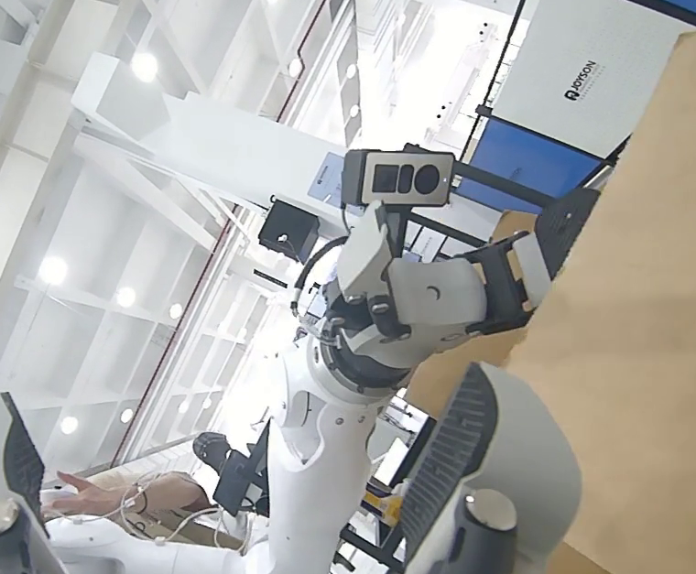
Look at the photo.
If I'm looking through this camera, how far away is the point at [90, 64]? Approx. 330.9 cm
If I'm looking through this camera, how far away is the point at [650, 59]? Approx. 293.6 cm
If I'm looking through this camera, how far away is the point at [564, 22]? Approx. 294.9 cm
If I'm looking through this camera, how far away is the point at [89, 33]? Approx. 329.2 cm
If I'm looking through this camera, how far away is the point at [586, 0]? Approx. 276.3 cm
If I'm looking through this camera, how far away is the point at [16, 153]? Approx. 330.6 cm
